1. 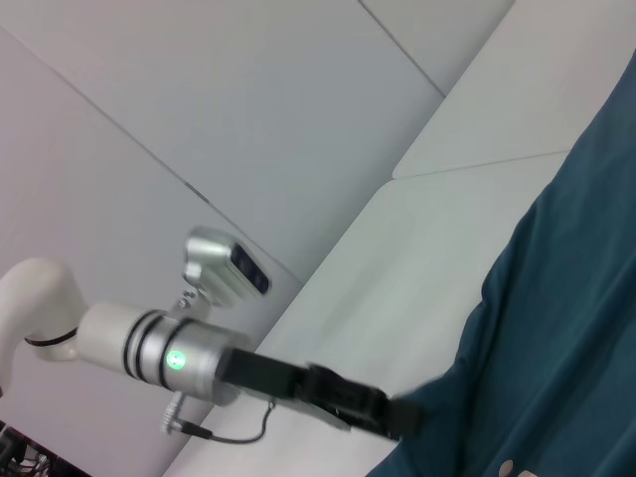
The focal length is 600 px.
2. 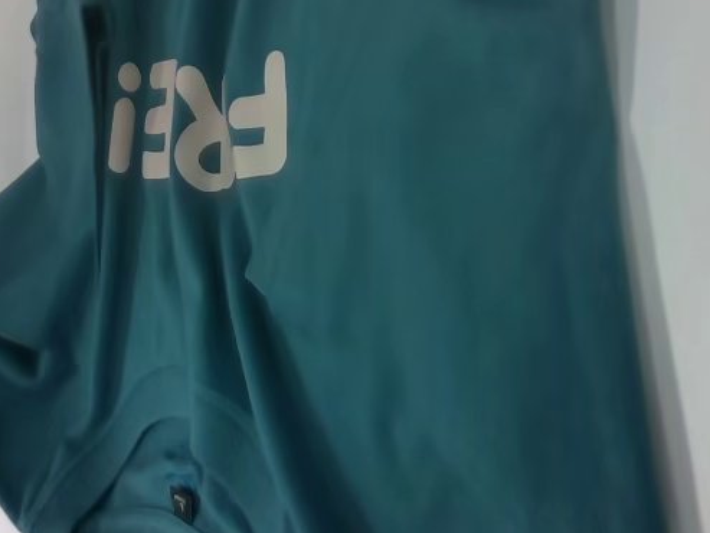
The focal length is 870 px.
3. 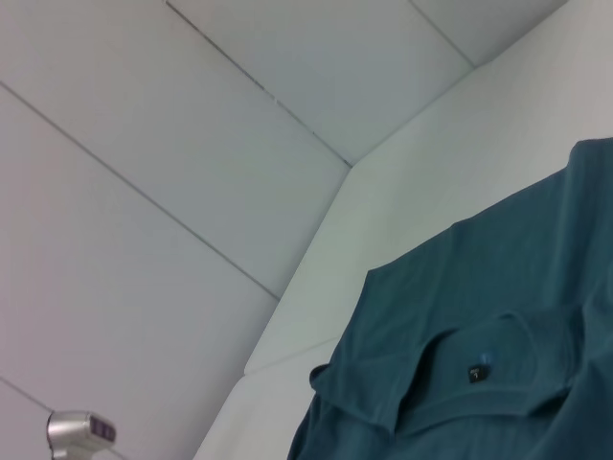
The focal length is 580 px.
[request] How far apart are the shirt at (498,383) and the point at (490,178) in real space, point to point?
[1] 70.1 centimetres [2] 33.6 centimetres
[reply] [2] 33.6 centimetres
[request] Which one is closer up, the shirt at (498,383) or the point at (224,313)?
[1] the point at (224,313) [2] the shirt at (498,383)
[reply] [2] the shirt at (498,383)
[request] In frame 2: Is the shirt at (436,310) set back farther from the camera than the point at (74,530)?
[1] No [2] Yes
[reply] [1] No
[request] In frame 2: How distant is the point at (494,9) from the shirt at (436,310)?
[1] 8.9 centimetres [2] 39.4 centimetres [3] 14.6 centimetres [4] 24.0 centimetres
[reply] [1] 8.9 centimetres
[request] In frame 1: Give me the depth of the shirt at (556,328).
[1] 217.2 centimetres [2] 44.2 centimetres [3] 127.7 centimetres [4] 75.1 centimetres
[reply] [2] 44.2 centimetres
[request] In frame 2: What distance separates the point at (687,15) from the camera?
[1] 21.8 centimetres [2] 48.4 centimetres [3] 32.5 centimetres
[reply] [1] 21.8 centimetres
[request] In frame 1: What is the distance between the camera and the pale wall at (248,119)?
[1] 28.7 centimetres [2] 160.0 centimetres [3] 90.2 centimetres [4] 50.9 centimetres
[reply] [3] 90.2 centimetres
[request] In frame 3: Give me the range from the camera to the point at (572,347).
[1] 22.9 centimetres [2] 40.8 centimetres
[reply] [2] 40.8 centimetres
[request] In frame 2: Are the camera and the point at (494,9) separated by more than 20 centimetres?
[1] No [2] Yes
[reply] [2] Yes
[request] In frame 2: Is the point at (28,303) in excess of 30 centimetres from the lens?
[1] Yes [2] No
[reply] [1] Yes
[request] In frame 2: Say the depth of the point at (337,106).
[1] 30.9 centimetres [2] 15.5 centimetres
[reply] [1] 30.9 centimetres
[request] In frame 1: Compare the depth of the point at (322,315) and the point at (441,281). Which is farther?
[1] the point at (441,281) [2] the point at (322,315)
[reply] [2] the point at (322,315)
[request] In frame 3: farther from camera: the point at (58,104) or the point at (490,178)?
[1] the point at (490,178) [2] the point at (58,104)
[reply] [2] the point at (58,104)
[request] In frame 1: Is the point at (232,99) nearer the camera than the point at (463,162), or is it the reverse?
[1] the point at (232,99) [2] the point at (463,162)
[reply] [2] the point at (463,162)
